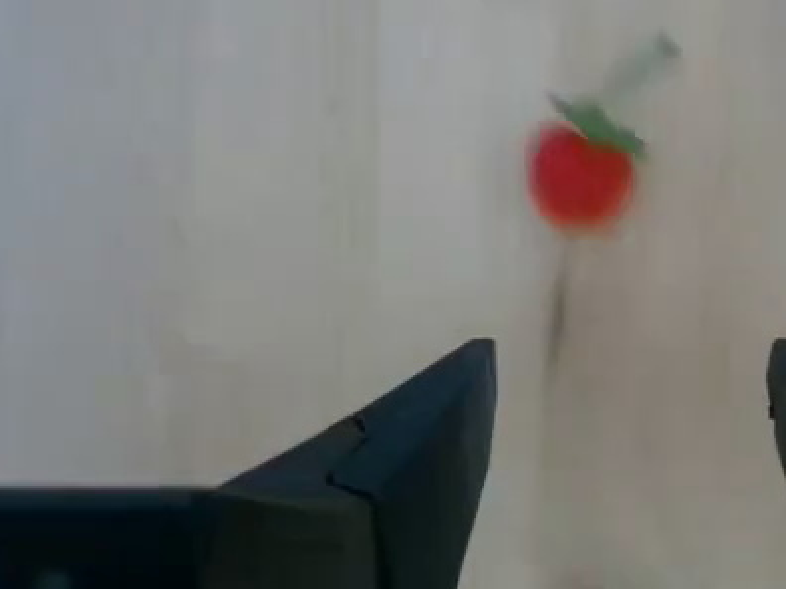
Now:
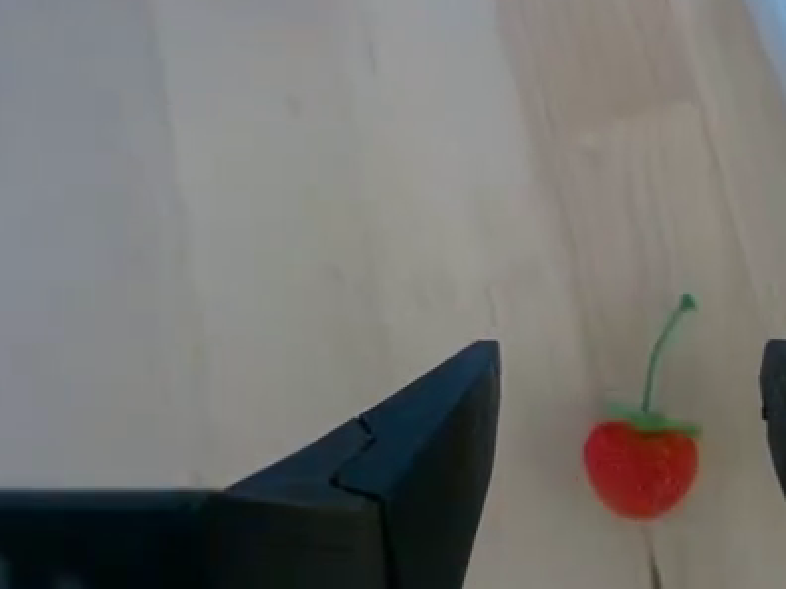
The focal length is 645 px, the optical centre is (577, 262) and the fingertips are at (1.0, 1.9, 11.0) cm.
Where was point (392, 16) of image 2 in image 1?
out of view
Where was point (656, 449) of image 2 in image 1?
[601, 163]
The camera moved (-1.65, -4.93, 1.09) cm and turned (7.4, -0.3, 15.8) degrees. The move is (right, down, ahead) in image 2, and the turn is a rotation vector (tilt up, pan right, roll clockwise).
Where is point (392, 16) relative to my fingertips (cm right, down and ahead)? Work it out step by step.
In image 1: out of view, so can't triangulate
Estimated depth ≈ 17.8 cm
Right of the camera = (x - centre x) · depth / focal length = (392 - 577) · 17.8 / 645 = -5.1 cm
Down from the camera = (y - centre y) · depth / focal length = (16 - 262) · 17.8 / 645 = -6.8 cm
Offset = (right, down, depth) - fingertips = (-5.1, -6.8, 17.8) - (1.0, 1.9, 11.0) = (-6.1, -8.7, 6.8) cm
Between the fingers? no
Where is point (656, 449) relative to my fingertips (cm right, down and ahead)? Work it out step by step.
In image 1: (601, 163)
Lens distortion: small
Without the rotation = (601, 163) rotated by (-7.4, 0.3, -15.8) degrees = (588, 243)
Shift in y = 243 - 449 = -206 px
Pixels from centre = 243 - 262 = -19 px
Depth = (focal length · move down - pixels from centre · move ahead) / shift = (645 · (-4.93) - (-19) · 1.09) / (-206) = (-3179.85 - (-20.71)) / (-206) = -3159.14 / (-206) = 15.3 cm
Right of the camera = (x - centre x) · depth / focal length = (656 - 577) · 15.3 / 645 = 1.9 cm
Down from the camera = (y - centre y) · depth / focal length = (449 - 262) · 15.3 / 645 = 4.4 cm
Offset = (right, down, depth) - fingertips = (1.9, 4.4, 15.3) - (1.0, 1.9, 11.0) = (0.9, 2.5, 4.3) cm
Between the fingers? no
